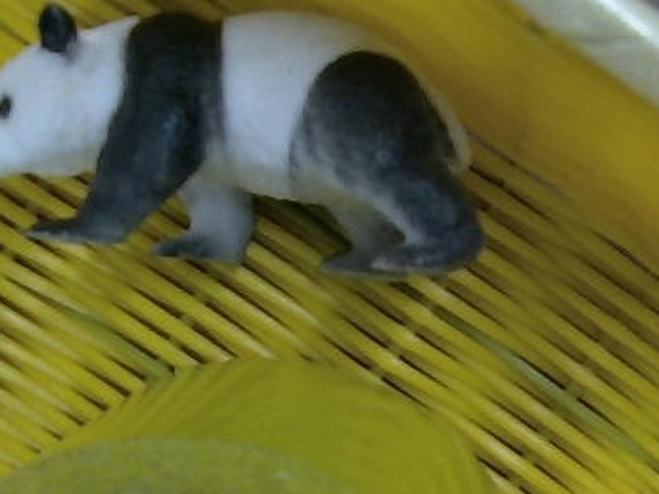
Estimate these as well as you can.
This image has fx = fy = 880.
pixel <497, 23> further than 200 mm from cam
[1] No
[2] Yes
[1] No
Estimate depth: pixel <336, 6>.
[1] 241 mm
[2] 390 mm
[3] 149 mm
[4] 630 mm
[3] 149 mm
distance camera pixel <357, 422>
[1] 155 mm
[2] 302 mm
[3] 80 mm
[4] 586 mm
[1] 155 mm
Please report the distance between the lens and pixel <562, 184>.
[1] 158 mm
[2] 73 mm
[1] 158 mm
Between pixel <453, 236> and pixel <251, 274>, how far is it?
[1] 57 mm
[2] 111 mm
[1] 57 mm
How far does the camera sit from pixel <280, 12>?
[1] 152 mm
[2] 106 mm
[1] 152 mm
